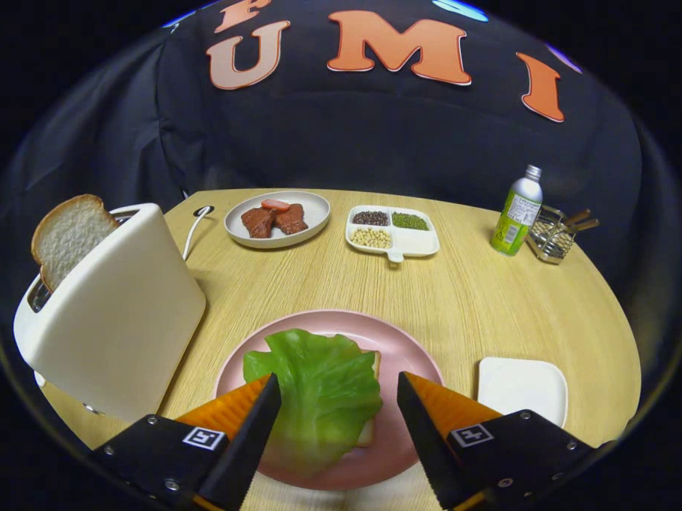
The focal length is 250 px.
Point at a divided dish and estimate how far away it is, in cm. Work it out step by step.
Pixel: (392, 231)
Edges: (344, 229), (438, 239)
Size in pixels = sqrt((438 - 344)^2 + (239 - 229)^2) = 95 px
Actual size ≈ 16.7 cm
Distance from the camera = focal length * actual size / size in pixels = 250 * 16.7 / 95 = 43.9 cm
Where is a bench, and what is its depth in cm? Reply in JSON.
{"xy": [452, 299], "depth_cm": 30.9}
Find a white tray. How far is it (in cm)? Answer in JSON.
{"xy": [522, 385], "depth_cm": 19.0}
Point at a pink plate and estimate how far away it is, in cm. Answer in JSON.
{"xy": [411, 351], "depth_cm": 22.2}
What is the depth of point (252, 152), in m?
0.65
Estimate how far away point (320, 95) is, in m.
0.47
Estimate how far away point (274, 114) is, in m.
0.54
